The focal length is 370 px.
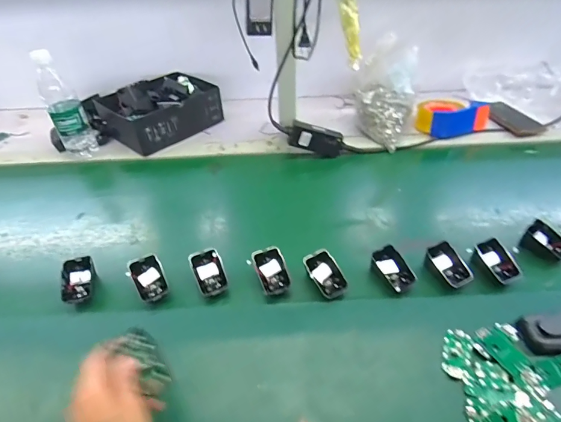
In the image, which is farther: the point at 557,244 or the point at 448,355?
the point at 557,244

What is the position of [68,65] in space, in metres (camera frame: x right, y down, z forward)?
(-0.592, -0.407, 1.030)

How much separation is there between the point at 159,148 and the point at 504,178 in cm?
79.7

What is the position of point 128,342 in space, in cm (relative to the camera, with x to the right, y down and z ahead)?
(-16.7, 14.4, 40.4)

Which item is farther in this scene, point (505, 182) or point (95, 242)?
point (505, 182)

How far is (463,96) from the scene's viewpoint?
42.32 inches

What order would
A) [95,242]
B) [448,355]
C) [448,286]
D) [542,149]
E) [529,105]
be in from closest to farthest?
1. [448,355]
2. [448,286]
3. [95,242]
4. [542,149]
5. [529,105]

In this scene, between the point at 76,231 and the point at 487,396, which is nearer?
the point at 487,396

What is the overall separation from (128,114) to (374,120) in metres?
0.559

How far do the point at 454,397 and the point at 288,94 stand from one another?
0.594m

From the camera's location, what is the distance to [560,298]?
531 millimetres

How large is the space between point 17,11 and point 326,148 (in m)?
0.859

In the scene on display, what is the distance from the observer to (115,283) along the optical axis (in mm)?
601

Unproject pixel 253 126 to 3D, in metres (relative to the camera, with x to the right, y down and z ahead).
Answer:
(-0.069, -0.212, 0.921)

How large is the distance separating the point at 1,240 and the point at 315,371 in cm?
59.4

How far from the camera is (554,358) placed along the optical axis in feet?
1.519

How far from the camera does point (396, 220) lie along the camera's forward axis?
91.9 cm

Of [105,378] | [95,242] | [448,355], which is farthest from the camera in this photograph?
[95,242]

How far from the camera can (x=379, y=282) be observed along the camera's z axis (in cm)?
57.2

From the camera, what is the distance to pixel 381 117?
82.7 centimetres

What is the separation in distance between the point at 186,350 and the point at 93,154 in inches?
22.26

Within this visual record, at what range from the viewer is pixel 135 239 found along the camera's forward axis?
660 mm

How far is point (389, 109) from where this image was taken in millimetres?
821
